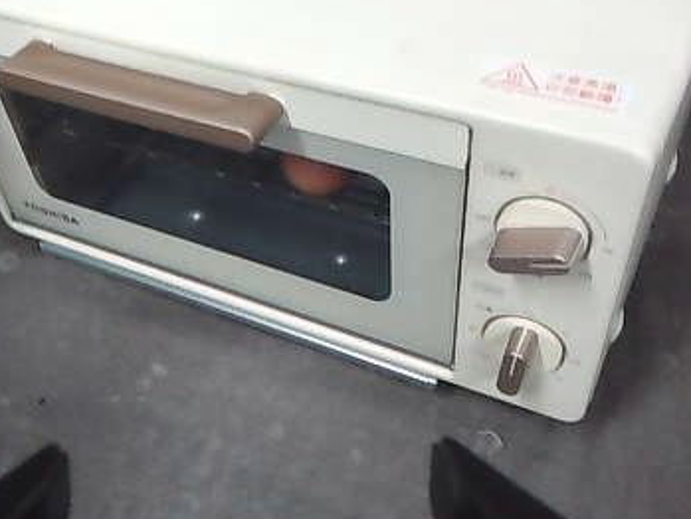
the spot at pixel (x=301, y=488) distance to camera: 45.9 cm.
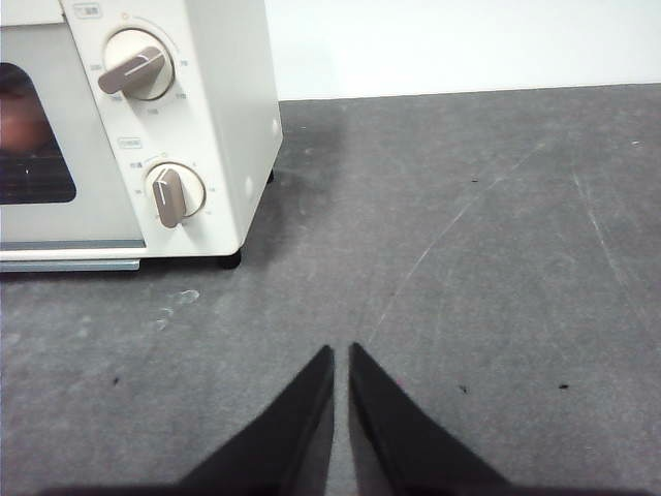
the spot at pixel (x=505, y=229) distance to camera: 37.7 cm.
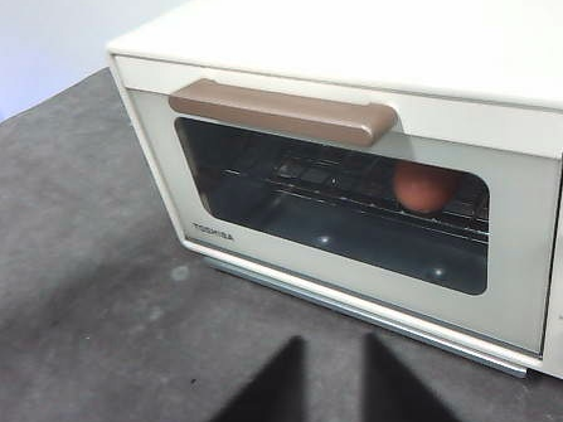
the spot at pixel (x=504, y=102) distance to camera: 24.3 cm.
